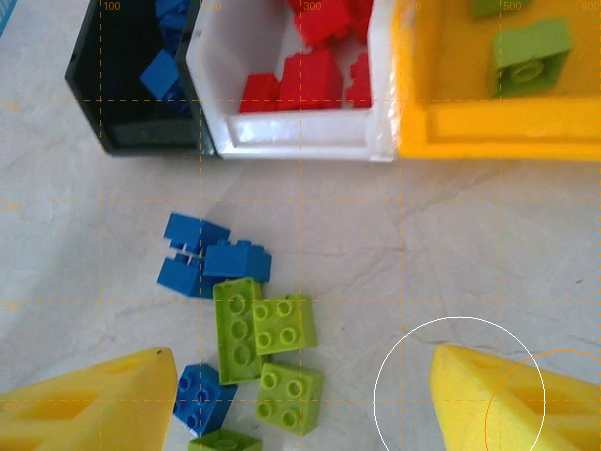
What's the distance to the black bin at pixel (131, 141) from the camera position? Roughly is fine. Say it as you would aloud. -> Twenty-nine centimetres
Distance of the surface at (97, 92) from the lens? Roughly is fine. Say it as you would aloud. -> Twenty-nine centimetres
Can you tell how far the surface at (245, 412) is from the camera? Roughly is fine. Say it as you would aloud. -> Twenty-three centimetres
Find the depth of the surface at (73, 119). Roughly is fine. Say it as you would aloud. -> Forty centimetres
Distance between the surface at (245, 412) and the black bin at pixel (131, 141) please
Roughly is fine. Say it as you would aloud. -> Twenty-two centimetres
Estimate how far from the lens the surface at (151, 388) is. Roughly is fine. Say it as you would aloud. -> Eight centimetres
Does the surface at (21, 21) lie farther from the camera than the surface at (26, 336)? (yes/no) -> Yes
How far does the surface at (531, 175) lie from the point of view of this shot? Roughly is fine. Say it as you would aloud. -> Twenty centimetres
